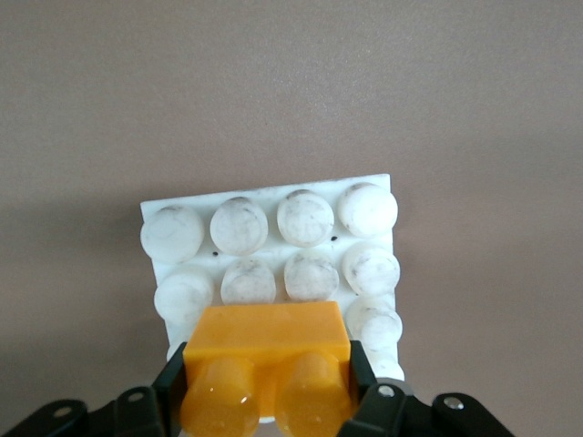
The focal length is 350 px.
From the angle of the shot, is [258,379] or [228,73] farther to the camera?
[228,73]

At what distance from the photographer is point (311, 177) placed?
18.7 centimetres

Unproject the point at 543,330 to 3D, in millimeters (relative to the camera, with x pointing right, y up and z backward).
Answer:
(159, -69, -223)

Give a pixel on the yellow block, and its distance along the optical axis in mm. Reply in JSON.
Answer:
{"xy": [266, 364], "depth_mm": 128}

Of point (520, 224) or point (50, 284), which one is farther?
point (520, 224)

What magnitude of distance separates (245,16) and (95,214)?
0.403ft

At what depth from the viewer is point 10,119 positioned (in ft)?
0.54

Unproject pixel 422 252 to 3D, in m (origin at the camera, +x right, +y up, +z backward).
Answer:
(0.073, -0.017, -0.202)

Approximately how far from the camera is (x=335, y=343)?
0.13 m

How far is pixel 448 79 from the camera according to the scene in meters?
0.18

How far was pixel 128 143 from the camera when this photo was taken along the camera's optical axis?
0.17m

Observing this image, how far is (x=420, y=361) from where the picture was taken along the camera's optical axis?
21.7 cm

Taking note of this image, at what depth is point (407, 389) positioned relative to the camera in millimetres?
189

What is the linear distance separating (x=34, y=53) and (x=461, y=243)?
0.24m

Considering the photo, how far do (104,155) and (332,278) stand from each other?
5.07 inches

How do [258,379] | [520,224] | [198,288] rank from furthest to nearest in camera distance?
[520,224] → [198,288] → [258,379]

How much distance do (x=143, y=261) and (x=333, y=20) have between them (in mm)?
157

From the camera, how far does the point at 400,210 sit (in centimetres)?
19.6
